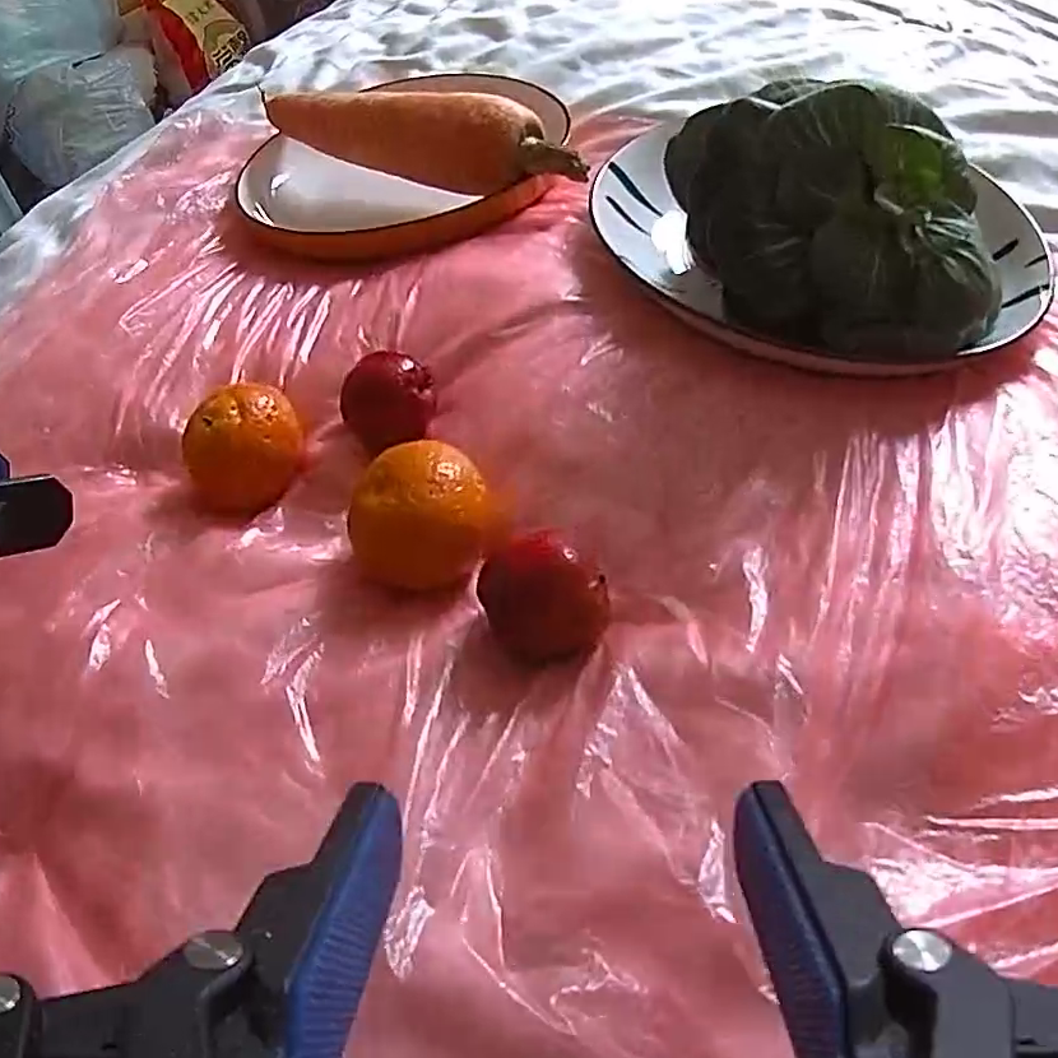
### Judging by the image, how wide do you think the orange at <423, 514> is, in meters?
I'd put it at 0.043 m.

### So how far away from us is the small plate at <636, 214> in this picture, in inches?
That's 12.1 in.

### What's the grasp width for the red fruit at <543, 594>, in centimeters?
3.1 cm or so.

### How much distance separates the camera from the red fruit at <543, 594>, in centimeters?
The red fruit at <543, 594> sits about 19.7 cm away.

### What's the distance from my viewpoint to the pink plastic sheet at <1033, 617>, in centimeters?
It's roughly 18.5 cm from the lens.

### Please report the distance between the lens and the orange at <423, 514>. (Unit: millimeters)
Estimated at 215 mm.

